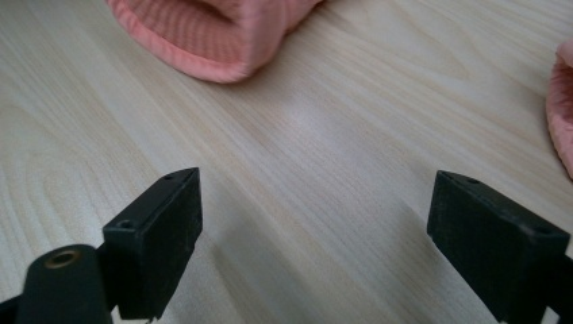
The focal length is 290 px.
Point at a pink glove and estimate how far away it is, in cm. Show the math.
Position in the image: (560, 97)
Edges: (559, 46), (559, 157)
Size in the image = 157 - 46 = 111 px
Real size ≈ 4.2 cm
Depth = focal length * real size / size in the image = 290 * 4.2 / 111 = 11.0 cm
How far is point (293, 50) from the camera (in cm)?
14.9
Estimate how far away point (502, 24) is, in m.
0.15
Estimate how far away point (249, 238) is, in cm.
11.0
